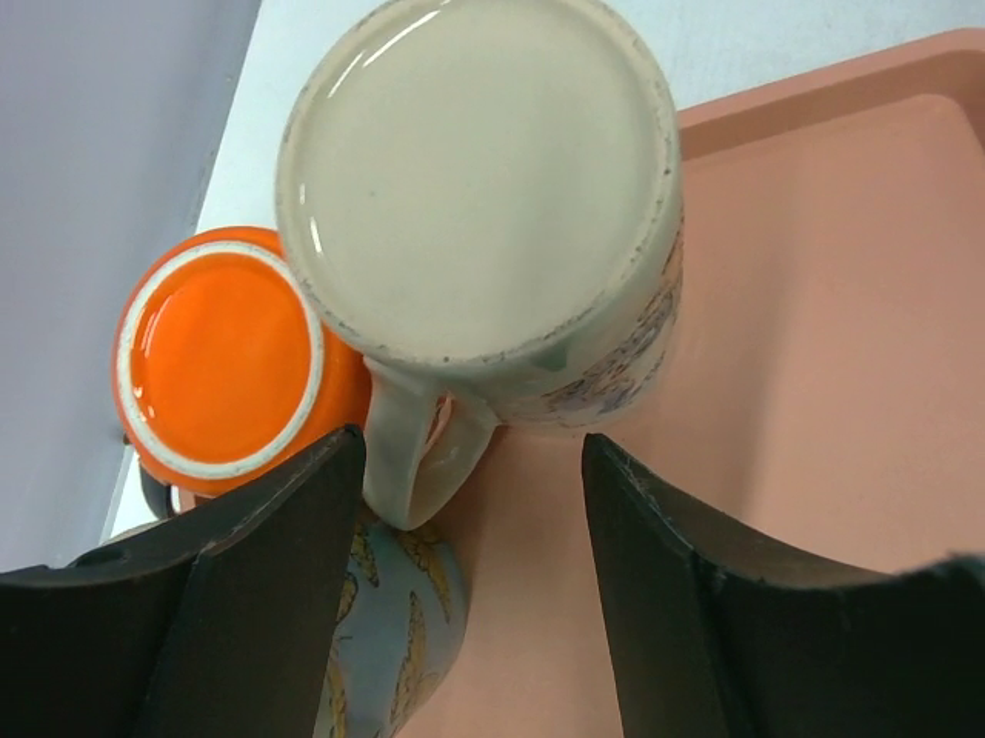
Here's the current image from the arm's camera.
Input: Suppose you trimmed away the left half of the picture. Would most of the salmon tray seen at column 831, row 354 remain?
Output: yes
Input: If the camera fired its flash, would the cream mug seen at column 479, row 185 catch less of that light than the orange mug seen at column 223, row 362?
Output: no
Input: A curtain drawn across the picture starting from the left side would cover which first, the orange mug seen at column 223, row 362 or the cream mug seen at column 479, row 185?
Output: the orange mug
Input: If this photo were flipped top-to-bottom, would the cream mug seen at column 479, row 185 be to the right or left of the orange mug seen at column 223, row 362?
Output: right
